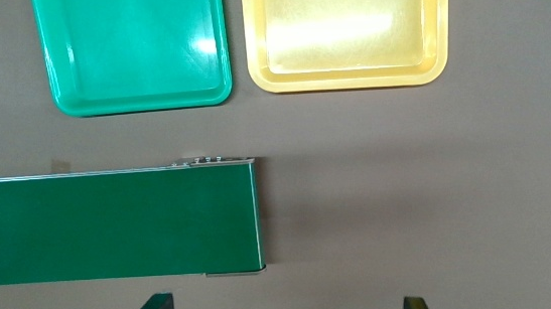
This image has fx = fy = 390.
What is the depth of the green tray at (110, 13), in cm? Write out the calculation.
True size ≈ 25.3 cm
Endpoints: (36, 23), (221, 0)
Size in the image = sqrt((221 - 36)^2 + (23 - 0)^2) = 186 px
Distance from the camera = focal length * true size / size in the image = 390 * 25.3 / 186 = 53.0 cm
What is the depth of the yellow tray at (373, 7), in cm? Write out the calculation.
True size ≈ 26.6 cm
Endpoints: (243, 7), (446, 7)
Size in the image = 446 - 243 = 203 px
Distance from the camera = focal length * true size / size in the image = 390 * 26.6 / 203 = 51.1 cm
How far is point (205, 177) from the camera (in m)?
0.509
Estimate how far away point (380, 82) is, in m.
0.530
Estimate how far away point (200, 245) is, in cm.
52.8
